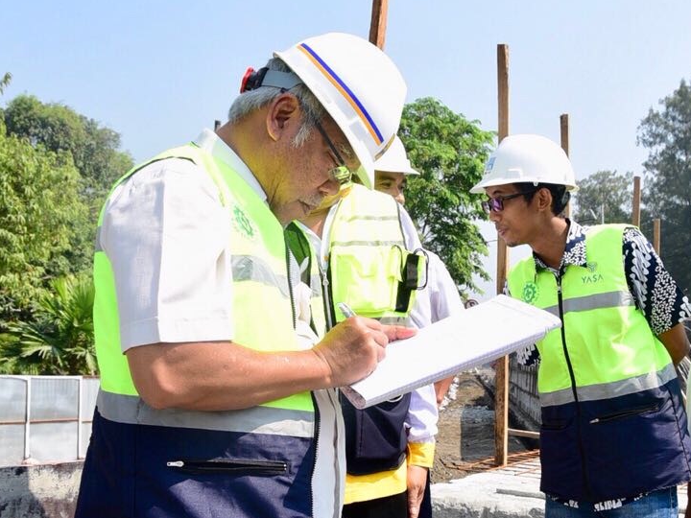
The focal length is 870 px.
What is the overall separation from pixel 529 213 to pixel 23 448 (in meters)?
17.6

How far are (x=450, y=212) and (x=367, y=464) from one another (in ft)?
76.0

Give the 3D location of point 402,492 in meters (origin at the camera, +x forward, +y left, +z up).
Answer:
(2.57, -0.17, -0.70)

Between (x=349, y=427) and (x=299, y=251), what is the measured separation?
2.53 feet

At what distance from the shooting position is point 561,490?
2875mm

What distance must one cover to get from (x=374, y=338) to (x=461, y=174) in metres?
24.8

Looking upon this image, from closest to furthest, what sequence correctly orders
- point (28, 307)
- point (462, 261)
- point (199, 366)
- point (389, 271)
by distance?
point (199, 366) < point (389, 271) < point (462, 261) < point (28, 307)

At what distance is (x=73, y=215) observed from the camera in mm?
33526

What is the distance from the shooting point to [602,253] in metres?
2.94

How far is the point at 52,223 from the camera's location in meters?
29.9

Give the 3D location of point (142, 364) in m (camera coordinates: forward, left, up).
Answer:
(1.43, 0.32, -0.17)

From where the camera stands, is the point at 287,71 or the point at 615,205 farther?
the point at 615,205

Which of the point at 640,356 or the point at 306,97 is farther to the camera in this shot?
the point at 640,356

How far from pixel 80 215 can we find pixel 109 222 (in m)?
36.9

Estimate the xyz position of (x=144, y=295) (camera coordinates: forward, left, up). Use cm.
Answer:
(143, 32, -6)

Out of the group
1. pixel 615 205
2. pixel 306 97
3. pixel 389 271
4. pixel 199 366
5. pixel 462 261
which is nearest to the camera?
pixel 199 366

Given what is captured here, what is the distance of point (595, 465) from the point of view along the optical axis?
2773 millimetres

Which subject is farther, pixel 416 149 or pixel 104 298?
pixel 416 149

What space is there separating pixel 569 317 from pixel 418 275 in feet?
2.05

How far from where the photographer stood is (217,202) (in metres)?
1.52

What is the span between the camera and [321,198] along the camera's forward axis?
1.77 m

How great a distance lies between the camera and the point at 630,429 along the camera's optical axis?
9.01 feet

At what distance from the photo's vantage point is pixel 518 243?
10.3ft
